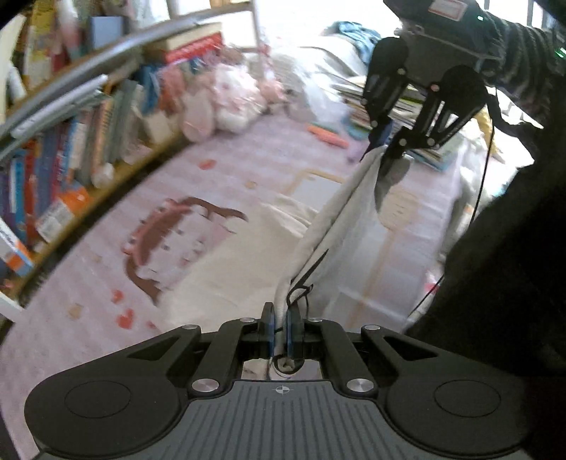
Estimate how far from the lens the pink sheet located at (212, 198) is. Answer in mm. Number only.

469

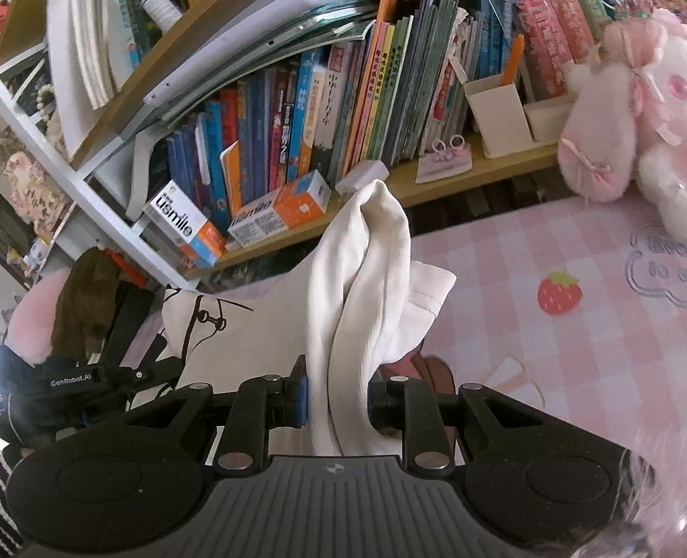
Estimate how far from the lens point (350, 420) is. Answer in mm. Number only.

110

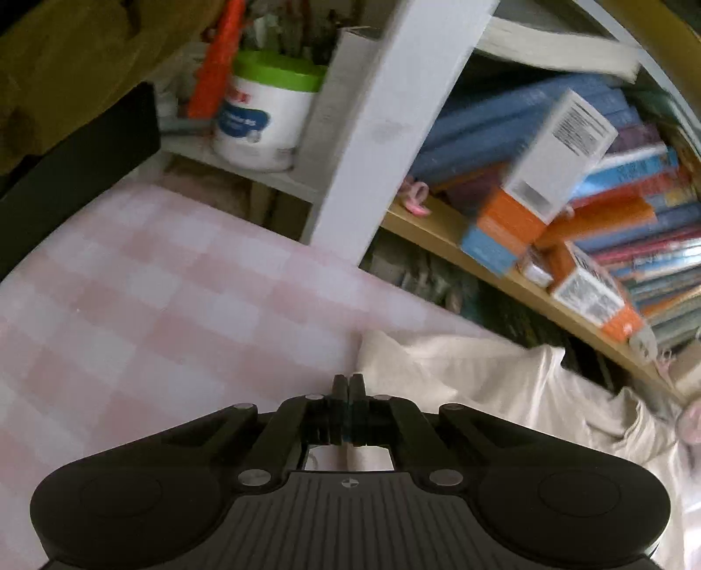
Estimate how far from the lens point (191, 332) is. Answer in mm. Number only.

153

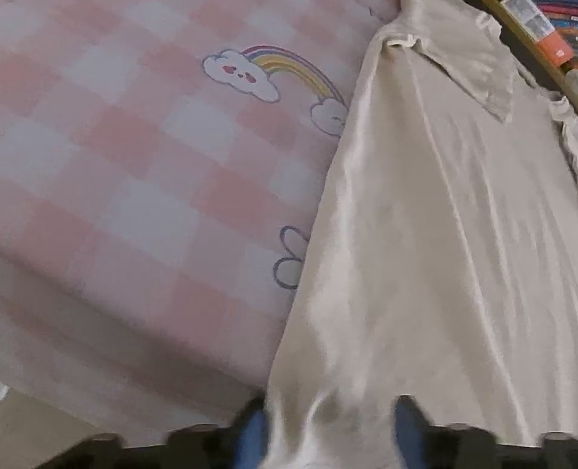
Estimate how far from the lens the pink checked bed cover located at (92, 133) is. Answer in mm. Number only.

146

